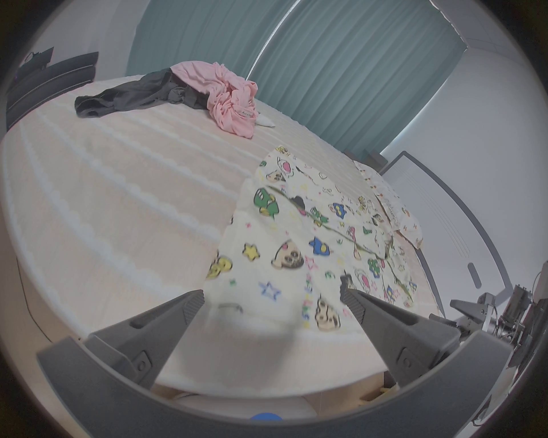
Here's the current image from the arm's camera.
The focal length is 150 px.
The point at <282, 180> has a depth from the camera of 11.6 in.
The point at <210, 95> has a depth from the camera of 11.7 in.
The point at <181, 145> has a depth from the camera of 9.2 in.
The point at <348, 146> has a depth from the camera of 58.9 in.
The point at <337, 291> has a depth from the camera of 7.9 in.
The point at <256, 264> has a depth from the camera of 6.4 in.
